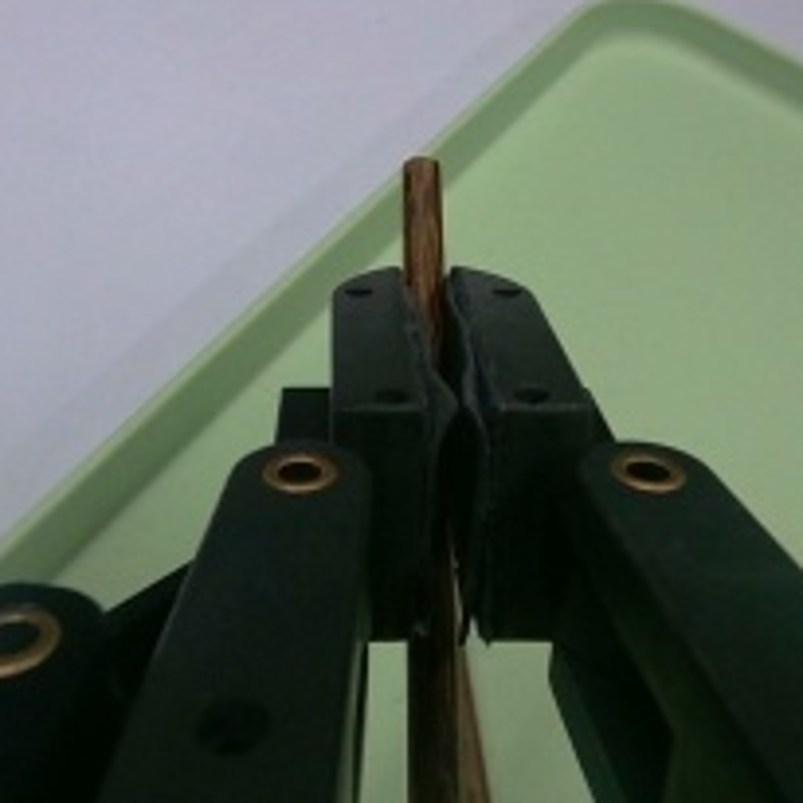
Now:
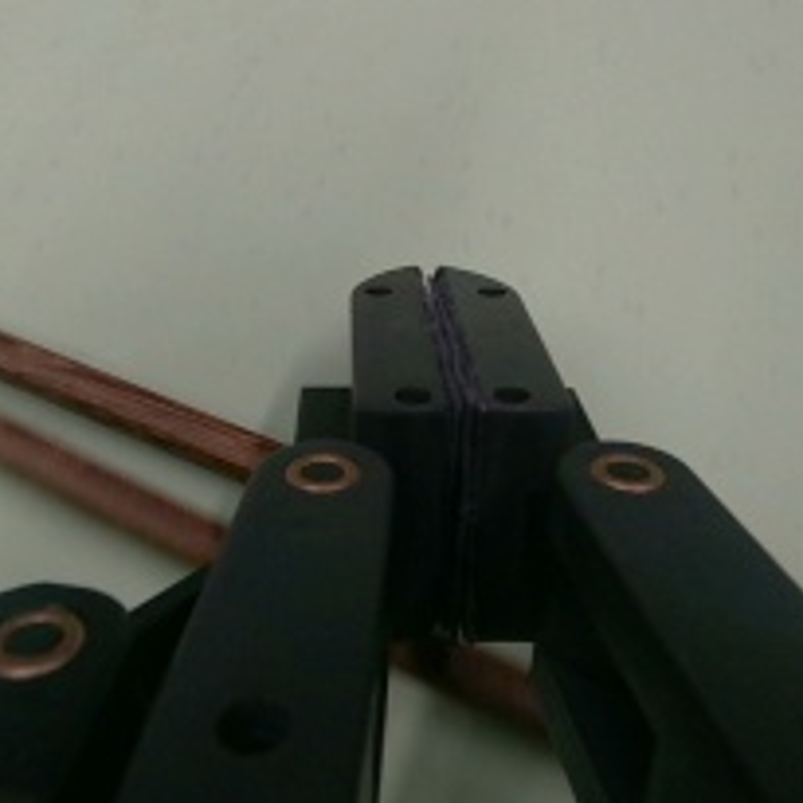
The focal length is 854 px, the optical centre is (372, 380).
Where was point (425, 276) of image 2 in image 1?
moved
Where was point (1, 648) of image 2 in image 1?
on the gripper
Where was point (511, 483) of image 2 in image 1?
on the gripper
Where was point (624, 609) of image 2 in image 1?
on the gripper
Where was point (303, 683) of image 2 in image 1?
on the gripper
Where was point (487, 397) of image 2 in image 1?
on the gripper
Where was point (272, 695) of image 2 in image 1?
on the gripper
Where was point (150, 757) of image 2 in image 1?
on the gripper
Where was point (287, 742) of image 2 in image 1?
on the gripper
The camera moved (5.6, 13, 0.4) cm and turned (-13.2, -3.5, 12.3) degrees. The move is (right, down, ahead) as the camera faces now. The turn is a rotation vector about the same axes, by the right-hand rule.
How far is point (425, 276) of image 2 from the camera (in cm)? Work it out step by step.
In image 1: it moved, so can't triangulate
Estimated depth ~ 11.6 cm
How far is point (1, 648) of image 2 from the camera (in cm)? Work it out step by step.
In image 1: it moves with the camera, so can't triangulate
Estimated depth ~ 6.1 cm
